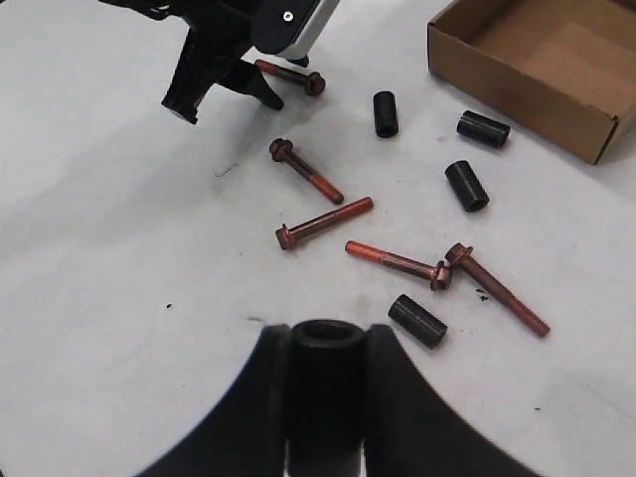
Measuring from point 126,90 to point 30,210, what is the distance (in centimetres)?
13.7

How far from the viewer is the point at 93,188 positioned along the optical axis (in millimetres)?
416

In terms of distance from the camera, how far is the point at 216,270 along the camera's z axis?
0.361m

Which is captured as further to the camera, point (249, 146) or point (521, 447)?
point (249, 146)

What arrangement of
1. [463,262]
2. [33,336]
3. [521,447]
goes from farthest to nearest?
[33,336] → [463,262] → [521,447]

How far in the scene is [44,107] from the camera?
0.470 meters

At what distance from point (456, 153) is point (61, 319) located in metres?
0.320

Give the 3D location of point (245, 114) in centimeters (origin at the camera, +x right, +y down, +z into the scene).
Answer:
(-6.5, -8.9, 42.3)

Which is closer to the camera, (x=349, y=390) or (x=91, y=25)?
(x=349, y=390)

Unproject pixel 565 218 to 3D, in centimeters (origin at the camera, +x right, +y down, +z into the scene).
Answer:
(16.5, 0.0, 33.0)

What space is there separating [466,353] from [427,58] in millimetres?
245

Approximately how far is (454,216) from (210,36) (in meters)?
0.209

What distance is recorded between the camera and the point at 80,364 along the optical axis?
34.7 centimetres

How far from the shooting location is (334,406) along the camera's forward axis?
106mm

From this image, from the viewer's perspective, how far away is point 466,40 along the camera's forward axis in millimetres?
406

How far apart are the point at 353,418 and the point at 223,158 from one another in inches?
12.84

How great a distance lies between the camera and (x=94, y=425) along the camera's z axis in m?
0.326

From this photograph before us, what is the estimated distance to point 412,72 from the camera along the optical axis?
410 millimetres

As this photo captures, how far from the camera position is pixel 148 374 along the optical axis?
1.099ft

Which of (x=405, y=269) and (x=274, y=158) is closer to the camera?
(x=405, y=269)

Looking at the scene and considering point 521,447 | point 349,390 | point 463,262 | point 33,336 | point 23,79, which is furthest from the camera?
point 23,79

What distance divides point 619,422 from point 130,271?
33.6 cm

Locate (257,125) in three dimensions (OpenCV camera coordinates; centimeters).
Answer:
(-5.4, -7.8, 41.6)
